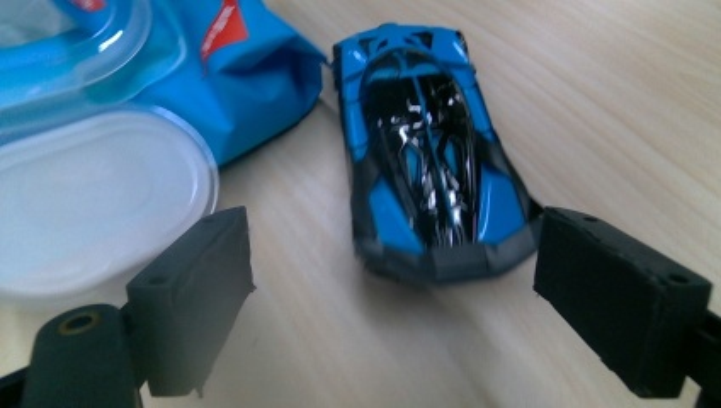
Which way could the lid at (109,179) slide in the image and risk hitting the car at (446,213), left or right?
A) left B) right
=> B
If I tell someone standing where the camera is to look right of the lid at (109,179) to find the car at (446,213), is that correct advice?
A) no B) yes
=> B
